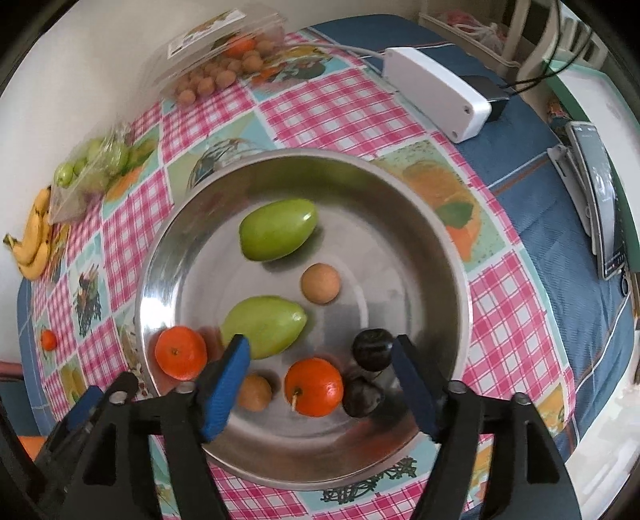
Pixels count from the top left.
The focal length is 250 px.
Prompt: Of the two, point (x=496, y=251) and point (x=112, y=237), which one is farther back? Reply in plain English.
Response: In this photo, of point (x=496, y=251) and point (x=112, y=237), the more distant one is point (x=112, y=237).

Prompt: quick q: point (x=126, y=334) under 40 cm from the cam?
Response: yep

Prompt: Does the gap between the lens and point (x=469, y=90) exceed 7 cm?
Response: yep

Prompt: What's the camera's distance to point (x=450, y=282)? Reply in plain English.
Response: The camera sees point (x=450, y=282) at a depth of 12.5 cm.

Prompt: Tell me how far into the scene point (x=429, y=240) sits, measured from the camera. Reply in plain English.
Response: As far as I can tell, point (x=429, y=240) is 13.3 cm from the camera.

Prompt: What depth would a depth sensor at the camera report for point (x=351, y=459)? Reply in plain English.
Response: The range from the camera to point (x=351, y=459) is 12.0 cm.

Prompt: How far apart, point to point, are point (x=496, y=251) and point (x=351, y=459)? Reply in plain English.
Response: distance from point (x=496, y=251) to point (x=351, y=459) is roughly 17.6 cm

